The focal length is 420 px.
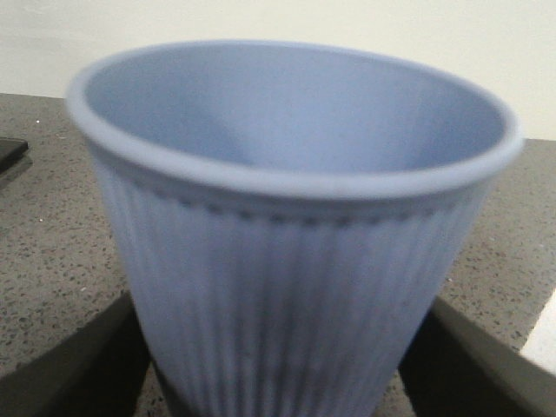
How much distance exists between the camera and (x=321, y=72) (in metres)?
0.10

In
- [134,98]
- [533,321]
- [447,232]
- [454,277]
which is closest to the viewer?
[447,232]

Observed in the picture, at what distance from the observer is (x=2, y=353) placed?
154mm

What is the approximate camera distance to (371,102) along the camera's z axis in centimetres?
10.2

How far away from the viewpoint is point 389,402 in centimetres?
14.8

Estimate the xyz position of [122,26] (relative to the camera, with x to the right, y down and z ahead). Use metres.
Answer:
(-0.130, -0.141, 0.350)

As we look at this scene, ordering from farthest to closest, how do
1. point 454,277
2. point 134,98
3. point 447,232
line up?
1. point 454,277
2. point 134,98
3. point 447,232

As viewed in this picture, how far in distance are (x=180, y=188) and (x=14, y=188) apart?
24.7 cm

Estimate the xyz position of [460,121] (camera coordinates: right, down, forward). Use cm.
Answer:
(3.6, -1.6, 8.6)

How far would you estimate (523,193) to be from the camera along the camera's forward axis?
0.978 feet

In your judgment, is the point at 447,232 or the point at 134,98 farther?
the point at 134,98

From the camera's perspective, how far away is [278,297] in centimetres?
6.1

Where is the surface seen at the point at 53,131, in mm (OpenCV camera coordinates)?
(-172, -51, 325)

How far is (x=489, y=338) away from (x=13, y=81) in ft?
1.39

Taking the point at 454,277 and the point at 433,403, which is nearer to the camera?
the point at 433,403

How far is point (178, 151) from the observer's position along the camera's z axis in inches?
3.96

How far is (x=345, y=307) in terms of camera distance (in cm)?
6.3

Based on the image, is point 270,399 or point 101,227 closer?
point 270,399

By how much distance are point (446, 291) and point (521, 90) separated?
0.24 meters

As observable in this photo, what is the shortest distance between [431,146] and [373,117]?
1.7 centimetres

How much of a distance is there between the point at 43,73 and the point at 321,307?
1.301 ft

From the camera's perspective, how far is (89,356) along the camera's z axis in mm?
80

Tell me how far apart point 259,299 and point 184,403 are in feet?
0.14
